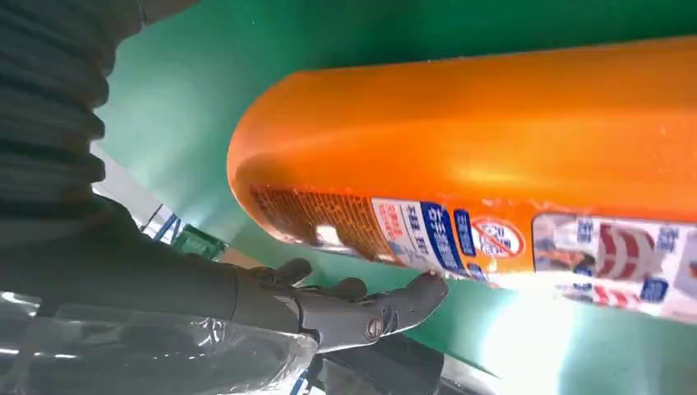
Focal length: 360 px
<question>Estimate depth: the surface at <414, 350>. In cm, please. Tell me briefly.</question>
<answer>The surface at <414, 350> is at a depth of 62.8 cm.</answer>
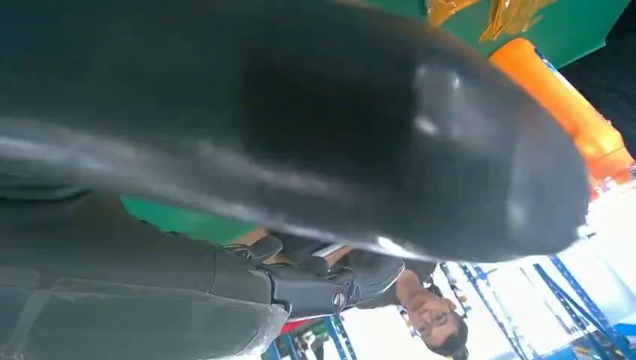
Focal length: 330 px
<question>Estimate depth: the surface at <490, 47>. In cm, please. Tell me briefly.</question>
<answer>The surface at <490, 47> is at a depth of 55.7 cm.</answer>
